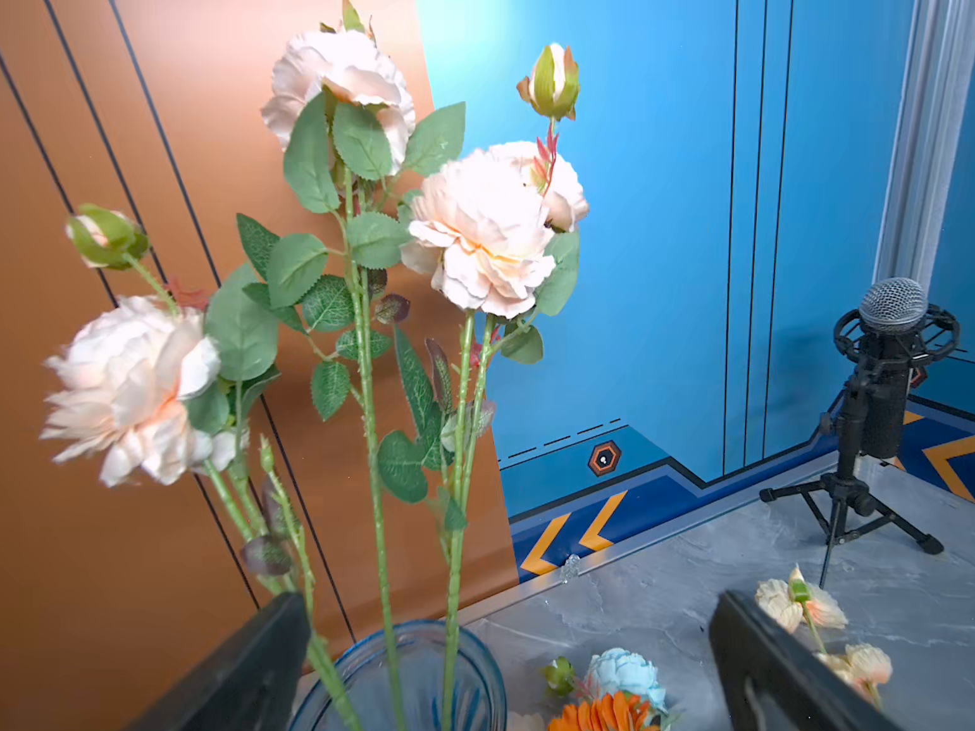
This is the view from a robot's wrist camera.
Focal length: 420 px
**Quick one: fingertip distance to the thin green stem at pixel (130, 259), in cm?**
roughly 25.7 cm

